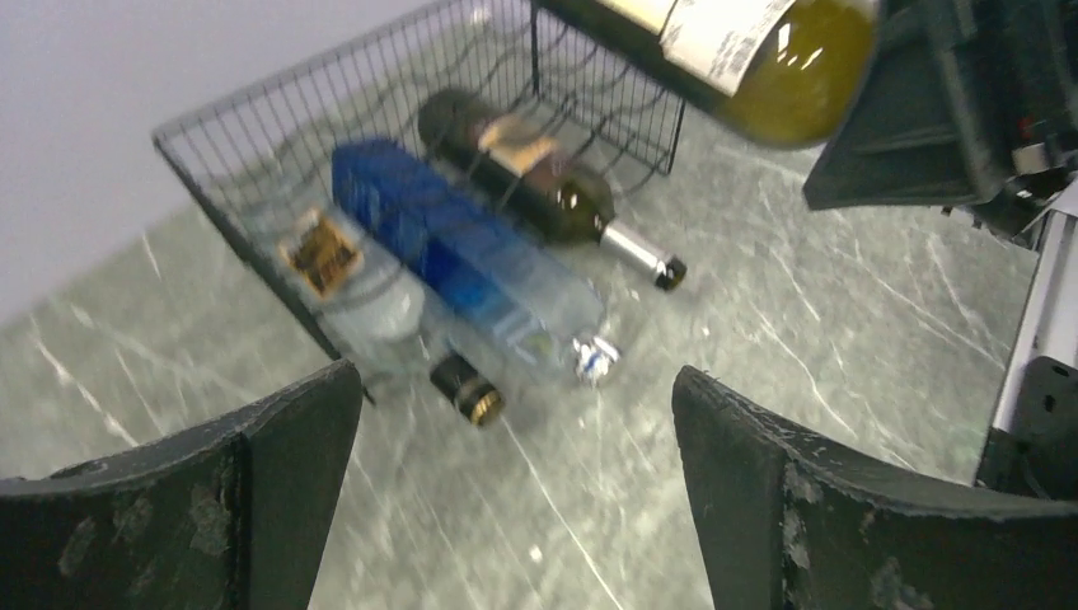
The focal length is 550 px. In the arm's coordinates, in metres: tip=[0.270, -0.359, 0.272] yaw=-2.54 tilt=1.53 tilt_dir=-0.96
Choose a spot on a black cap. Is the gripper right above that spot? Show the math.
Black cap: pixel (473, 394)
Going straight down, the gripper lands at: (531, 571)
Offset right in the image ≈ -0.038 m
Offset up in the image ≈ 0.093 m
Image right, in the arm's axes = (cos(yaw), sin(yaw)) = (cos(-2.54), sin(-2.54)) = (-0.824, -0.566)
Image up, in the arm's axes = (-sin(yaw), cos(yaw)) = (0.566, -0.824)
Move = offset right × image right + offset up × image up = -0.038 × (-0.824, -0.566) + 0.093 × (0.566, -0.824) = (0.084, -0.055) m
Goal = tip + move = (0.270, -0.359) + (0.084, -0.055) = (0.354, -0.414) m
Length of the move = √(0.084² + (-0.055)²) = 0.100 m
Lined up (within 0.02 m)? 0.100 ≥ 0.02, so no
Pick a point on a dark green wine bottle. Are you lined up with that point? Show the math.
Dark green wine bottle: pixel (514, 159)
Going straight down, the gripper lands at: (531, 571)
Offset right in the image ≈ -0.019 m
Offset up in the image ≈ 0.301 m
Image right, in the arm's axes = (cos(yaw), sin(yaw)) = (cos(-2.54), sin(-2.54)) = (-0.824, -0.566)
Image up, in the arm's axes = (-sin(yaw), cos(yaw)) = (0.566, -0.824)
Move = offset right × image right + offset up × image up = -0.019 × (-0.824, -0.566) + 0.301 × (0.566, -0.824) = (0.186, -0.237) m
Goal = tip + move = (0.270, -0.359) + (0.186, -0.237) = (0.456, -0.596) m
Length of the move = √(0.186² + (-0.237)²) = 0.301 m
Lined up (within 0.02 m)? 0.301 ≥ 0.02, so no
